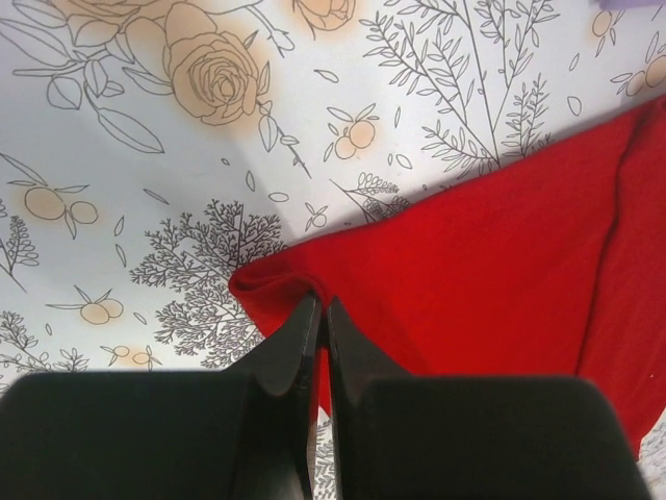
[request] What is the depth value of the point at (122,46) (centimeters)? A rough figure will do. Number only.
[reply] 11
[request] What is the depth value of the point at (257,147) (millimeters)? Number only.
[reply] 137
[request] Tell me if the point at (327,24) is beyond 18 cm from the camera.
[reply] no
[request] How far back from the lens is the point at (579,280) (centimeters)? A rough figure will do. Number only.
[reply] 23
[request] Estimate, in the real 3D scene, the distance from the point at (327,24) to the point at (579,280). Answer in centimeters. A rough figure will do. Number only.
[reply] 20
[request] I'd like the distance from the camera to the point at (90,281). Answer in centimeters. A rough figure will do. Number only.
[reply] 15
